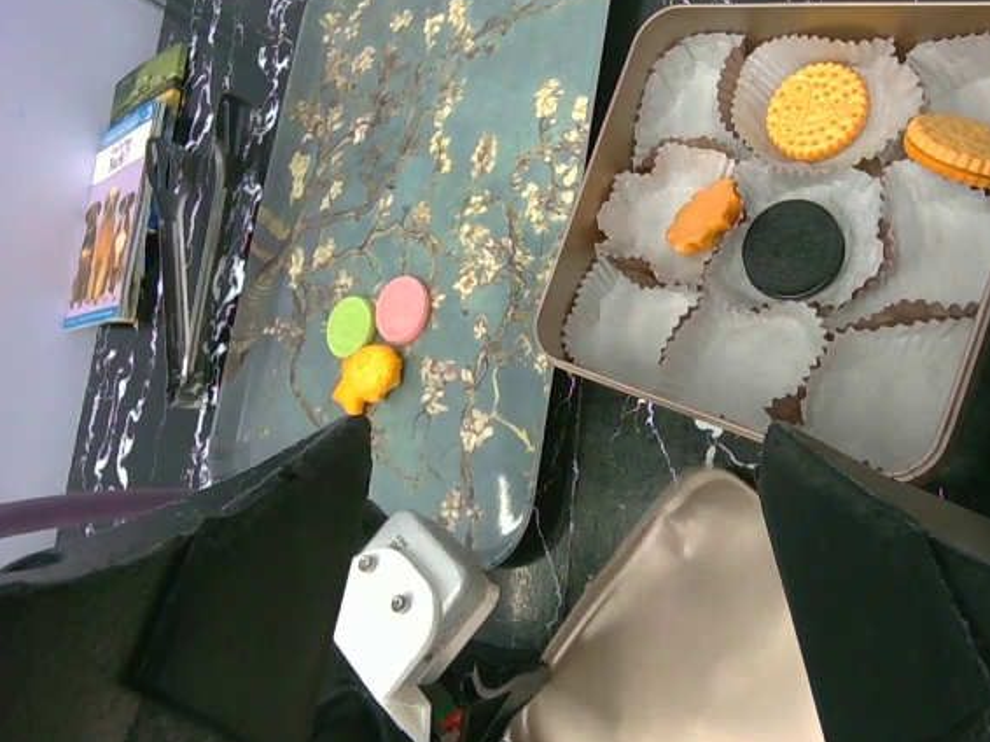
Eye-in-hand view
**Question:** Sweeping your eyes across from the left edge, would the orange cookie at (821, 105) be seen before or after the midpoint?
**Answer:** after

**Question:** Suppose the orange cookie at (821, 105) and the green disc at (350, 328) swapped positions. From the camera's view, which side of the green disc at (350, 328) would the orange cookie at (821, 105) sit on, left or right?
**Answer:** left

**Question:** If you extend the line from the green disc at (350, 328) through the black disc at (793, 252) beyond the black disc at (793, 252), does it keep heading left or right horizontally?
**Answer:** right

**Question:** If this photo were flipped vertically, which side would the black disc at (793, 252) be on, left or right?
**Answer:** right

